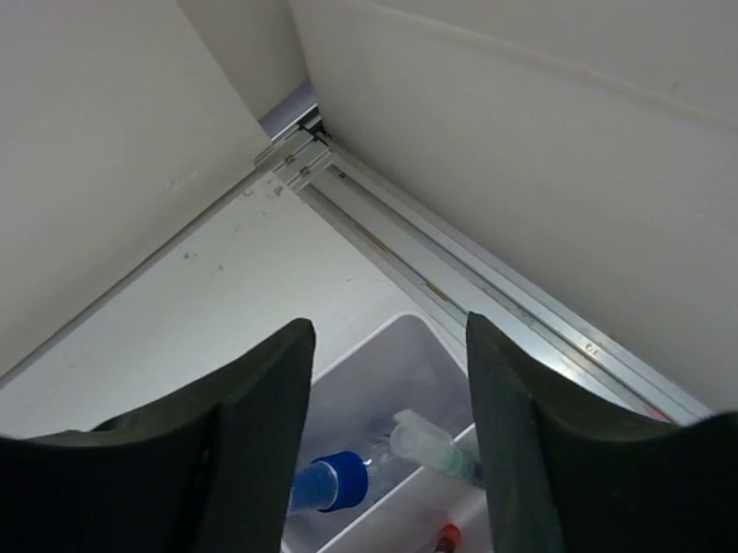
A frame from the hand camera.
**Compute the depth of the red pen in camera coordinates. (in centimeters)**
~26.0 cm

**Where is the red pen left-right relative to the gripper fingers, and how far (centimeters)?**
2.8 cm right

